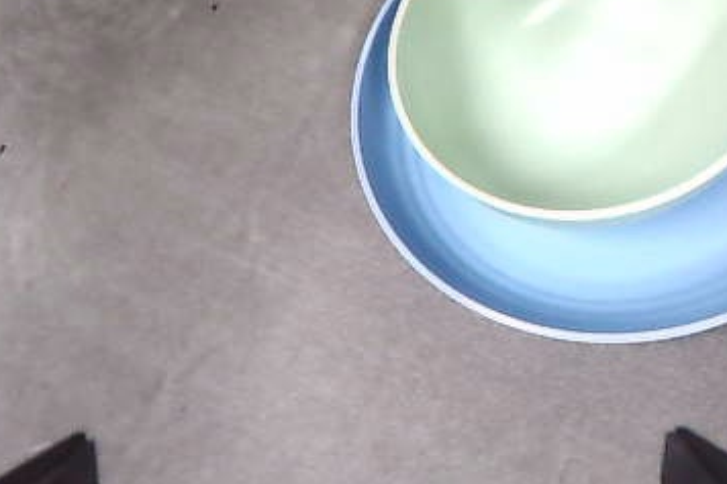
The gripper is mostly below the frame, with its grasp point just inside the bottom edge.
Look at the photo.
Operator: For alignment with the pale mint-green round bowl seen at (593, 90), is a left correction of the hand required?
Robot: nope
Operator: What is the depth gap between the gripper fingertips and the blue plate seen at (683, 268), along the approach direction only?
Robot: about 20.1 cm
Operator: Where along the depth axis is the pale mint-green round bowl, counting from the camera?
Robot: about 36.4 cm
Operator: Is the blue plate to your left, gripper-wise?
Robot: nope
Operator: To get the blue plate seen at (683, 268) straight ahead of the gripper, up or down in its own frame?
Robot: down
